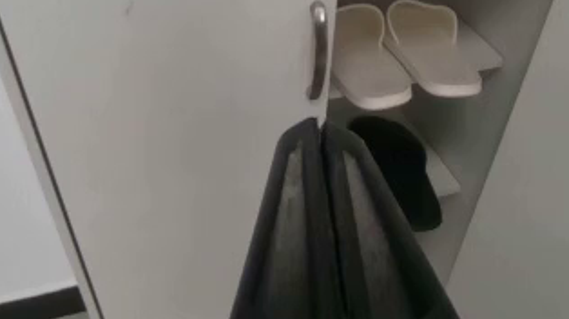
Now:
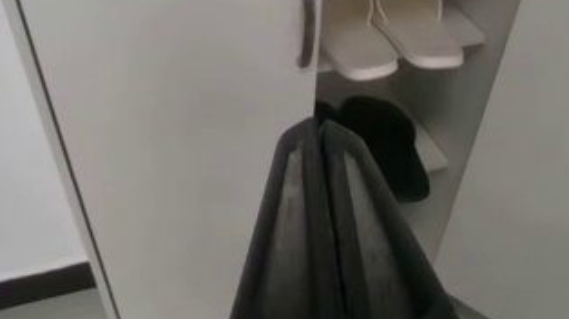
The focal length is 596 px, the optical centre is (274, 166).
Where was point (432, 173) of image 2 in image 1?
[443, 198]
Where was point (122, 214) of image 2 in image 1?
[118, 252]
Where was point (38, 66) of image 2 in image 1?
[26, 102]
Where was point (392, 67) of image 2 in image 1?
[406, 96]
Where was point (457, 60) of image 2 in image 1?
[475, 88]
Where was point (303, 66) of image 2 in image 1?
[313, 98]
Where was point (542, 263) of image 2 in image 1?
[560, 297]
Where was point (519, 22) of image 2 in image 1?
[541, 48]
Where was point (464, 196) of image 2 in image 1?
[478, 225]
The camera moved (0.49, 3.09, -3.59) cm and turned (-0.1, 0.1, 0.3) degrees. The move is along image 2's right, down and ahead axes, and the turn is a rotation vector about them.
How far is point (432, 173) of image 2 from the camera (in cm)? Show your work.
Same point in image 1: (443, 198)
Lens distortion: small
Corrected for the turn = (443, 198) rotated by (0.1, -0.1, -0.3) degrees = (442, 196)
Parallax in y = 196 - 173 = 23 px
Pixels from centre = 196 - 166 = 30 px
Depth = (focal length * move down - pixels from centre * move ahead) / parallax = (596 * 3.09 - 30 * (-3.59)) / 23 = (1841.64 - (-107.7)) / 23 = 1949.34 / 23 = 84.8 cm
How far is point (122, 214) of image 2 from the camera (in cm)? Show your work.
Same point in image 1: (118, 252)
Lens distortion: small
Corrected for the turn = (118, 252) rotated by (0.1, -0.1, -0.3) degrees = (117, 252)
Parallax in y = 252 - 214 = 38 px
Pixels from centre = 252 - 166 = 86 px
Depth = (focal length * move down - pixels from centre * move ahead) / parallax = (596 * 3.09 - 86 * (-3.59)) / 38 = (1841.64 - (-308.74)) / 38 = 2150.38 / 38 = 56.6 cm
